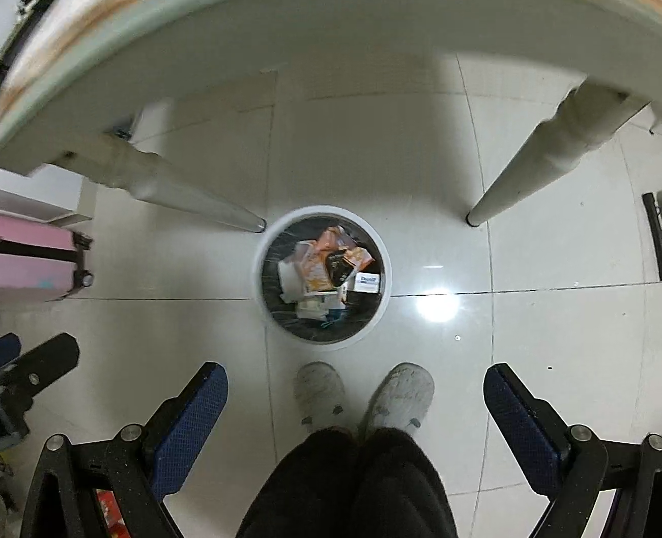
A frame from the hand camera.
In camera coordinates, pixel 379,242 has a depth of 51 centimeters.
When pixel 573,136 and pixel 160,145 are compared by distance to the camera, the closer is pixel 573,136.
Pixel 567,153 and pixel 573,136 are 3 centimeters apart.
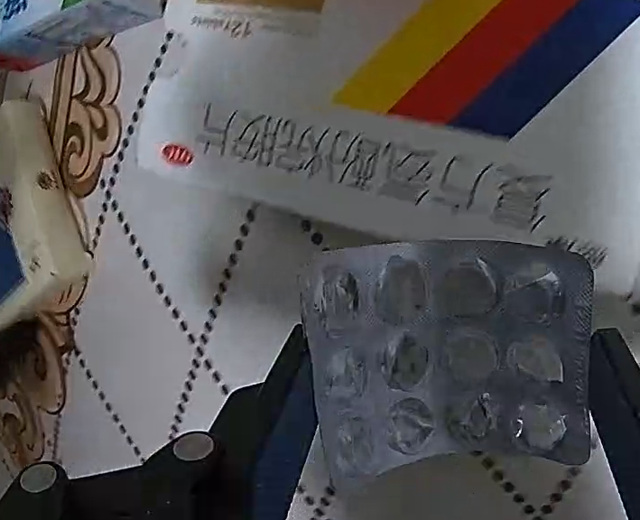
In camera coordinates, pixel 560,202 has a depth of 12 centimeters.
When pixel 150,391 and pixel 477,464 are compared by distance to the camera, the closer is pixel 477,464.
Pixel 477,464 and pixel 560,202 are 7 centimeters apart.
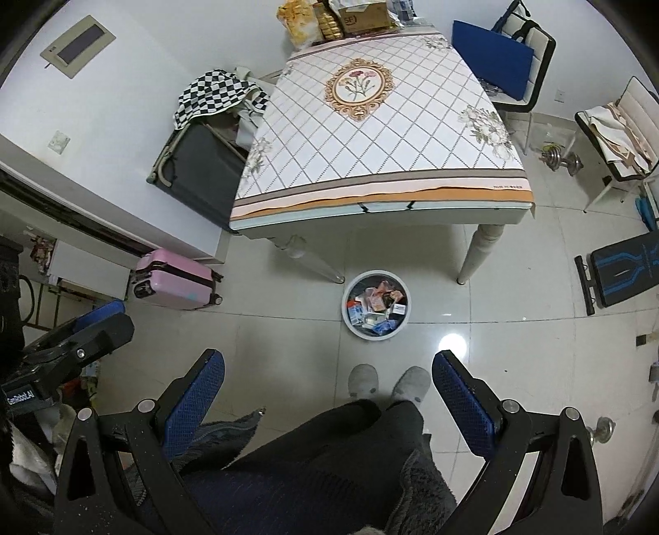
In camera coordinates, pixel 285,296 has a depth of 129 centimeters.
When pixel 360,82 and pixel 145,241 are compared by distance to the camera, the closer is pixel 360,82.
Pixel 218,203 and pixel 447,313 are 130 centimeters apart.
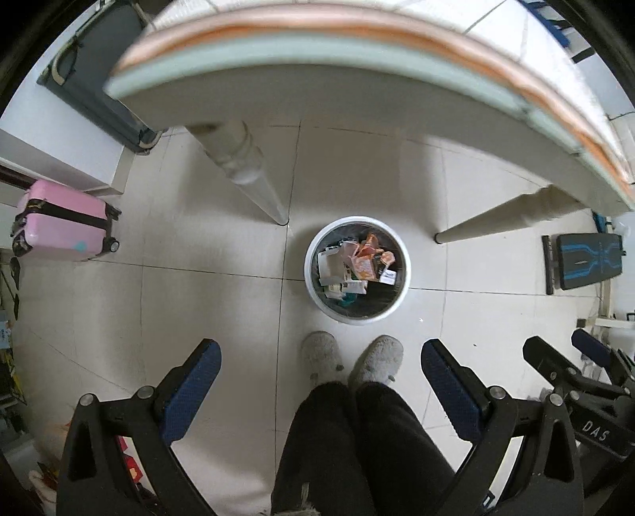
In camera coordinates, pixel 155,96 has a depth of 12 centimeters.
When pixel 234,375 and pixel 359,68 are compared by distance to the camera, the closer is pixel 359,68.
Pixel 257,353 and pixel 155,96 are 79 centimeters apart.
